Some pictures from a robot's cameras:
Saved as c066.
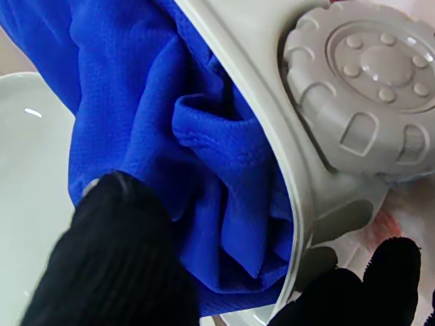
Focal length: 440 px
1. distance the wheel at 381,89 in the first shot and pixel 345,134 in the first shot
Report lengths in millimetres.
17 millimetres
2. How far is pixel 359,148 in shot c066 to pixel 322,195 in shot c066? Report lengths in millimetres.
14 millimetres
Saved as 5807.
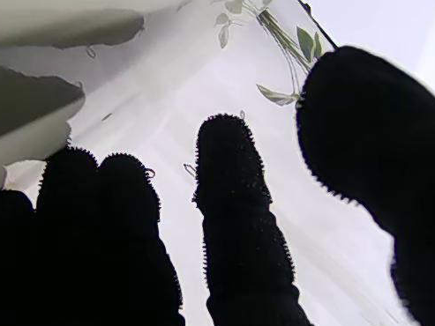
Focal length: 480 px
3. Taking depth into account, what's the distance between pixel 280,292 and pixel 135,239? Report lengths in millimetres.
33 millimetres
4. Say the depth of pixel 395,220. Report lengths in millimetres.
72 millimetres
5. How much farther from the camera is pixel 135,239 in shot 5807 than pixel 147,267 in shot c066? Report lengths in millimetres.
32 millimetres
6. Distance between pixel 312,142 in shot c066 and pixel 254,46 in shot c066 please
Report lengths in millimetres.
30 millimetres
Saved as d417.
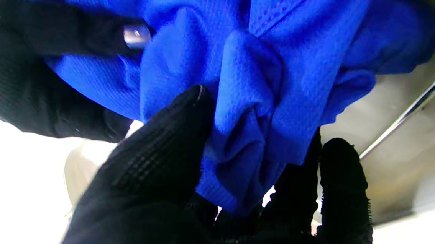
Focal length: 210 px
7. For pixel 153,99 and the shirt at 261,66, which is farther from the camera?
Pixel 153,99
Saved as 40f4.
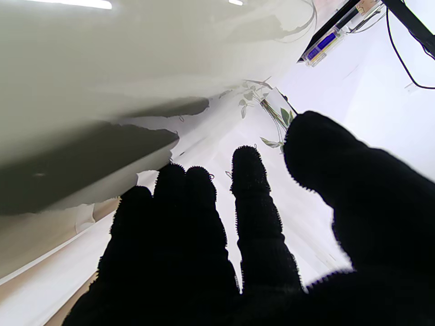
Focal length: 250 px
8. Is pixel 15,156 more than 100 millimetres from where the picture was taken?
No
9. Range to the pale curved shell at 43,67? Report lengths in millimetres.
61 millimetres
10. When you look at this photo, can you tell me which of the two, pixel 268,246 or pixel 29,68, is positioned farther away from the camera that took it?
Pixel 268,246
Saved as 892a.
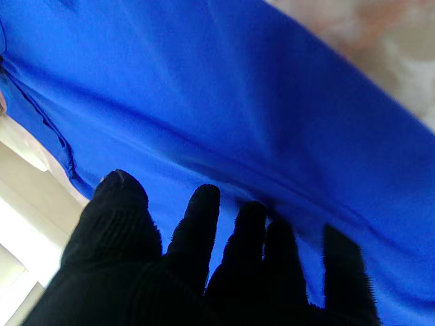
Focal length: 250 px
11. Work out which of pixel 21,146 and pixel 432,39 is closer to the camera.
Pixel 432,39
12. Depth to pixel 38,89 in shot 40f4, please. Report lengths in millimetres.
64 millimetres
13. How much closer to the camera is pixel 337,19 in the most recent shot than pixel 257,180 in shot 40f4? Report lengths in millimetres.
24 millimetres
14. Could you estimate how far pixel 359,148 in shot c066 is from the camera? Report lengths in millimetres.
101 millimetres
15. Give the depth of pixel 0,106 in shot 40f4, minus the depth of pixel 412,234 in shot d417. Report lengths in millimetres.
-124 millimetres
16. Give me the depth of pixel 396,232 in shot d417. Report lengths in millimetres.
199 millimetres
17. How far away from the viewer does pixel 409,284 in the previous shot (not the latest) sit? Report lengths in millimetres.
49 millimetres
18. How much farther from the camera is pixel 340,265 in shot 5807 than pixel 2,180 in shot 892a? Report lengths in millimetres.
272 millimetres
